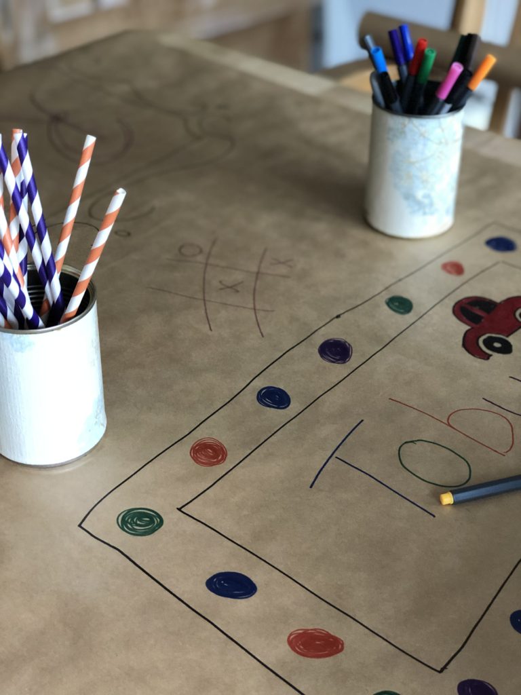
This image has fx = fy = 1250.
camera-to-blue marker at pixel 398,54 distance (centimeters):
109
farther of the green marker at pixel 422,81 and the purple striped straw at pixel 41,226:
green marker
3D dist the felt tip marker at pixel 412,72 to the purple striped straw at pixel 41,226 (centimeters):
38
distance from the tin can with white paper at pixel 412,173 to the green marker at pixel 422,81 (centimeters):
8
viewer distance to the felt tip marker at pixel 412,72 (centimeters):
107
